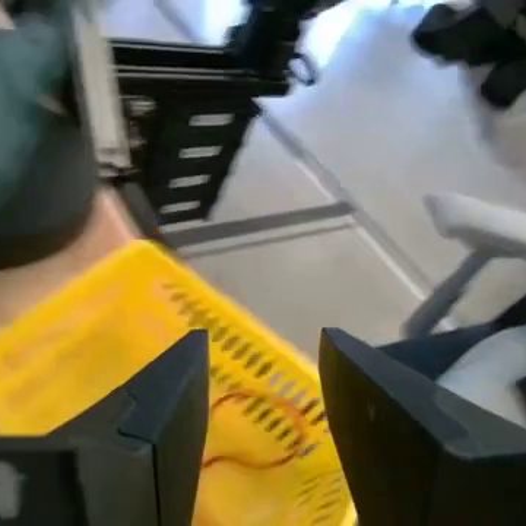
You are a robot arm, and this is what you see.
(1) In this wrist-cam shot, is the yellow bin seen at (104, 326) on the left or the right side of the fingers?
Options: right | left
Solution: left
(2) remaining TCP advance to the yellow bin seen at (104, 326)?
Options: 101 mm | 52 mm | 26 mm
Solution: 101 mm
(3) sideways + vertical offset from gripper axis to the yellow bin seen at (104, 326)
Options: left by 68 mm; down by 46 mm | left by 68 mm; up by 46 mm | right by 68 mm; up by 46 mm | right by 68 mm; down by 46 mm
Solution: left by 68 mm; down by 46 mm
